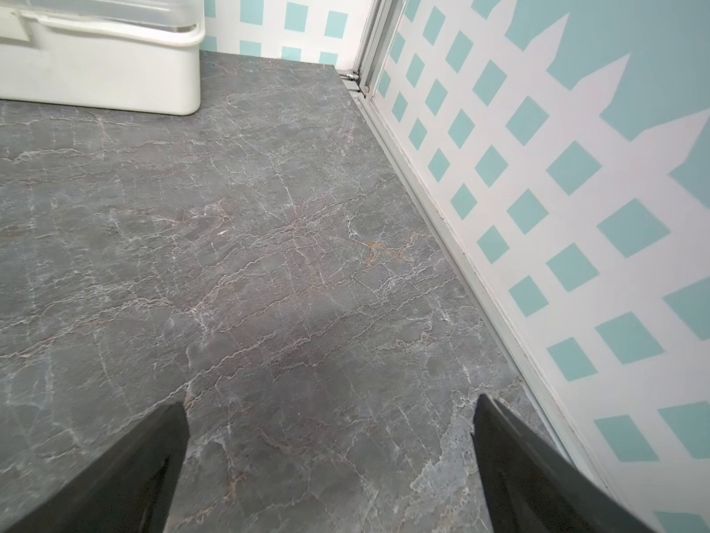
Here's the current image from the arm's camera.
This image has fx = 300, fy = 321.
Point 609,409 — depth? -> 26.7 cm
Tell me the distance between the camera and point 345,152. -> 33.4 cm
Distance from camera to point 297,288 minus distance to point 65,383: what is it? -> 7.8 cm
